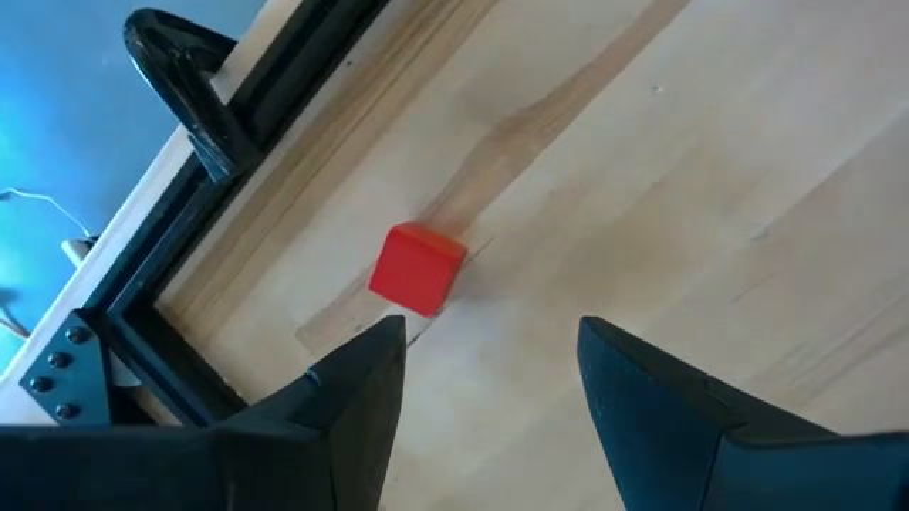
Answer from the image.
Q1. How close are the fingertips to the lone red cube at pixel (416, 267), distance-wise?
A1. about 85 millimetres

